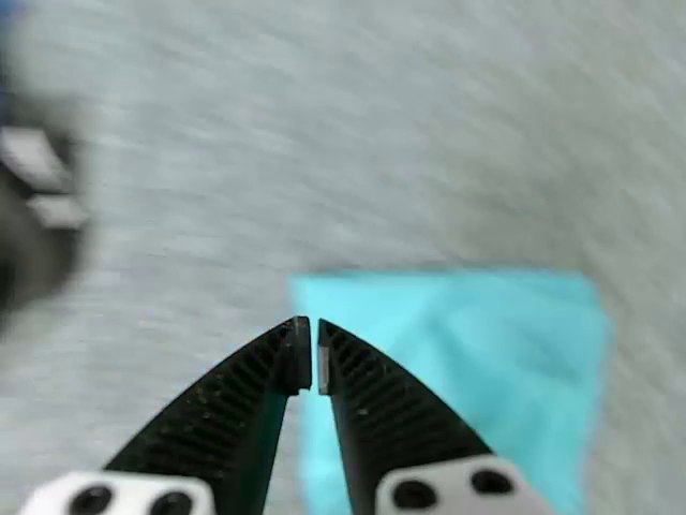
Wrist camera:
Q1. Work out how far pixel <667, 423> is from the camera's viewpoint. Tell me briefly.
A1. The distance from the camera to pixel <667, 423> is 29.6 centimetres.

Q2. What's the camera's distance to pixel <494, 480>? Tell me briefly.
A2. The camera's distance to pixel <494, 480> comes out to 7.6 centimetres.

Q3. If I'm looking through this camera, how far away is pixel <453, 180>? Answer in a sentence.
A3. Seen from the camera, pixel <453, 180> lies at a depth of 27.8 centimetres.

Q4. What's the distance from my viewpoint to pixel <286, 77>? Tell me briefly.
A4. The photo places pixel <286, 77> at a depth of 26.9 centimetres.

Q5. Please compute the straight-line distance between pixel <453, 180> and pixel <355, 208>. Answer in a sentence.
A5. Pixel <355, 208> lies at a distance from pixel <453, 180> of about 5.9 centimetres.

